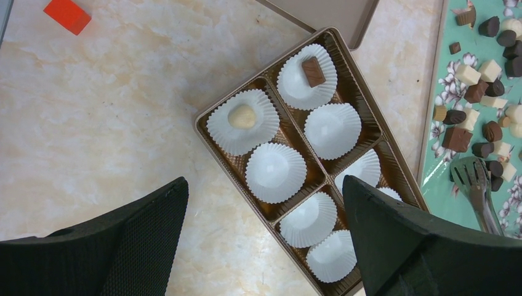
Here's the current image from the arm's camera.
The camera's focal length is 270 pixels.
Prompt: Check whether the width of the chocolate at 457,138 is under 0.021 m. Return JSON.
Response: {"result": false}

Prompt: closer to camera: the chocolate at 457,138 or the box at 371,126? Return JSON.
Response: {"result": "box"}

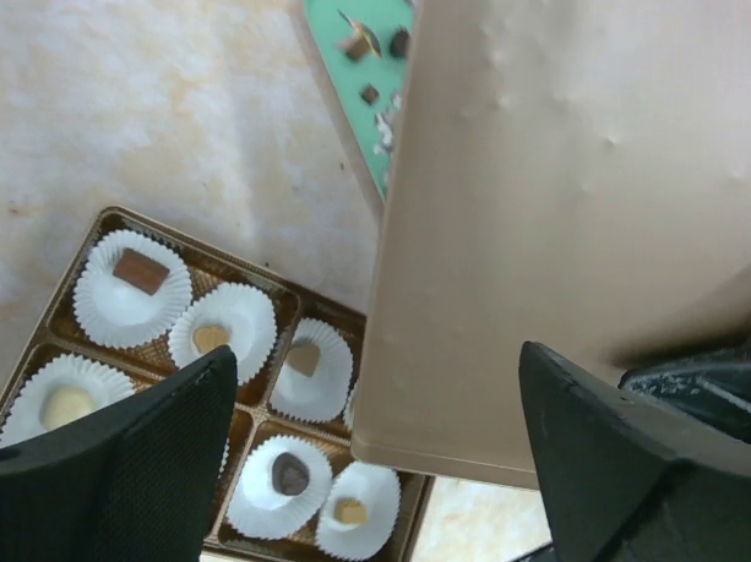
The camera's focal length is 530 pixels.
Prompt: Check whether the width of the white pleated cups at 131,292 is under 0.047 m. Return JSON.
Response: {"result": false}

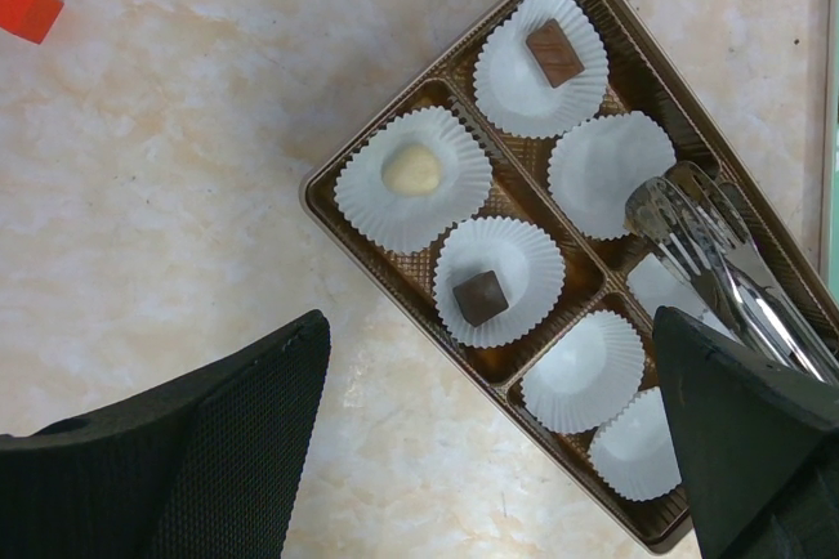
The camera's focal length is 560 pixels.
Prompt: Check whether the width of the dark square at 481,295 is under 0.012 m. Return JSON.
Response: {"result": false}

